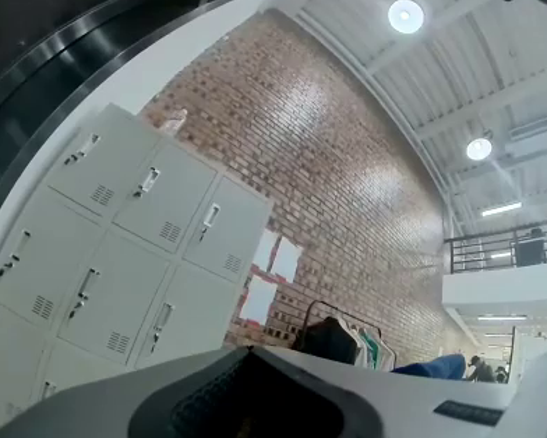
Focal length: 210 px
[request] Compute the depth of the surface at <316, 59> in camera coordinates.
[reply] It's roughly 2.731 meters from the lens.
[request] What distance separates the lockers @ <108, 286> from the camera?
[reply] Depth: 0.563 meters.
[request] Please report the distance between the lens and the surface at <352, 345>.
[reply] About 1.146 meters from the camera.
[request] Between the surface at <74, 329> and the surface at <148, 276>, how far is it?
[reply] 0.319 meters or so.
